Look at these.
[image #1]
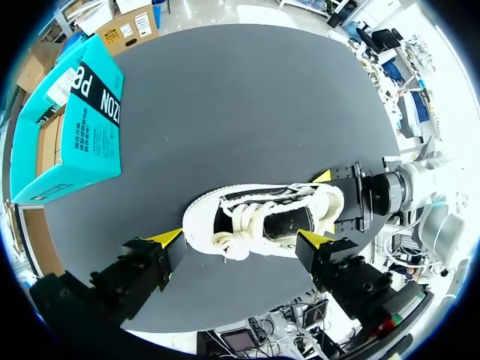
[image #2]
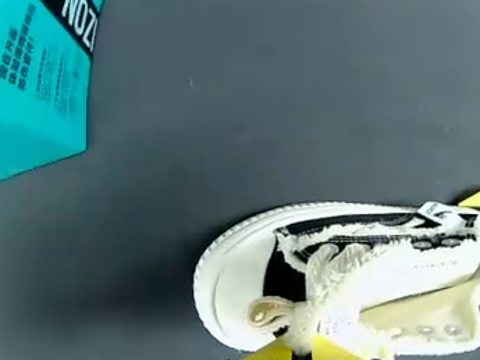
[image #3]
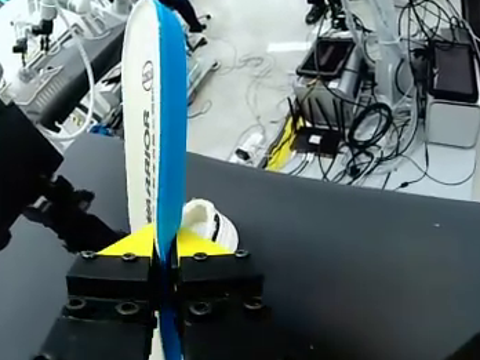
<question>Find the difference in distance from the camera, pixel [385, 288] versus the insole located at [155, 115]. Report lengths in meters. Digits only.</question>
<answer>0.136</answer>
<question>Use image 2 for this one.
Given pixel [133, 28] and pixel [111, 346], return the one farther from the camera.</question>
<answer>pixel [133, 28]</answer>
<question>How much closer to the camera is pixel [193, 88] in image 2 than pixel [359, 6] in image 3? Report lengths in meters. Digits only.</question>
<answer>1.612</answer>
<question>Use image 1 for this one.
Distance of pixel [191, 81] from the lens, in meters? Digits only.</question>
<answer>0.252</answer>
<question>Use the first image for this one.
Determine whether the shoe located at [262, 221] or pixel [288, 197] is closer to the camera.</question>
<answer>shoe located at [262, 221]</answer>
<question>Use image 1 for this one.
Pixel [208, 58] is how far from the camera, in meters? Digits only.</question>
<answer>0.262</answer>
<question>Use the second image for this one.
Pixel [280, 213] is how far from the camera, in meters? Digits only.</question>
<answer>0.210</answer>
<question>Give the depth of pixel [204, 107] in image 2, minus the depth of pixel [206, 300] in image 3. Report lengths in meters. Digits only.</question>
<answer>0.145</answer>
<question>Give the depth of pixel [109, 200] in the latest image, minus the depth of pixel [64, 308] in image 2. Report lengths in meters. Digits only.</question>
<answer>0.261</answer>
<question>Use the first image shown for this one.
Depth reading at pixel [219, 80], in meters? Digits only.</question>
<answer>0.262</answer>
